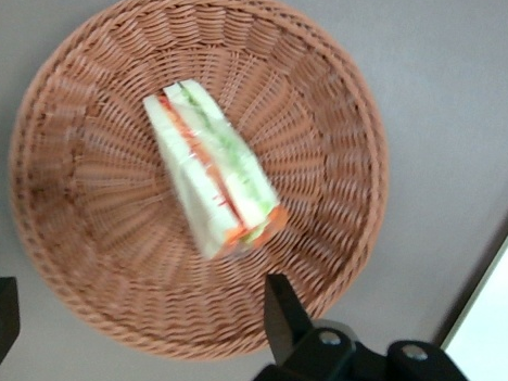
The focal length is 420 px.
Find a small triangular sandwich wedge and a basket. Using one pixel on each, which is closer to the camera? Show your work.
Small triangular sandwich wedge: at (228, 198), depth ≈ 25.6 cm
Basket: at (102, 225), depth ≈ 36.8 cm
Compare the depths: 25.6 < 36.8
Answer: small triangular sandwich wedge
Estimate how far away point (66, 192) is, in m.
0.359
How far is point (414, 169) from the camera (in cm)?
38.0
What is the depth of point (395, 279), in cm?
39.4
